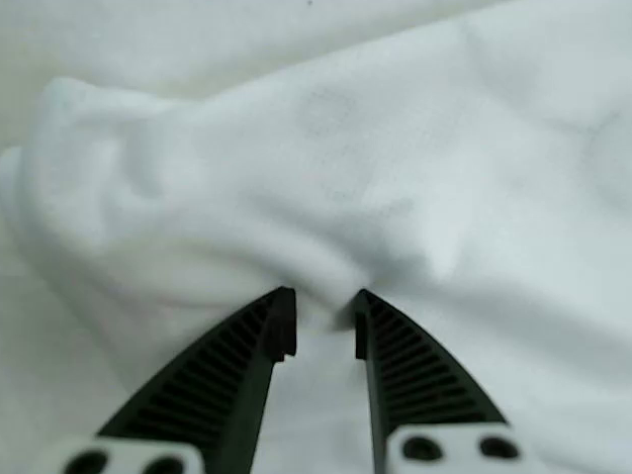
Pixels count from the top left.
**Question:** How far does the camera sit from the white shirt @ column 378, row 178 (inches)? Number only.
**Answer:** 4.9

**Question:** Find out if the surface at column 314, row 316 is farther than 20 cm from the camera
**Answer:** No

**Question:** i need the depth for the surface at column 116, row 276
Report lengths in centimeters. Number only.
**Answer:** 12.6

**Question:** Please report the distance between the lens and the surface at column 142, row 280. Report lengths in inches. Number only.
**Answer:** 5.0

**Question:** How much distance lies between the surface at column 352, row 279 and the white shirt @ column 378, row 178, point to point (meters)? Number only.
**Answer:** 0.031

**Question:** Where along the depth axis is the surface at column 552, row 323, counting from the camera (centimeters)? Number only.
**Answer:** 13.4

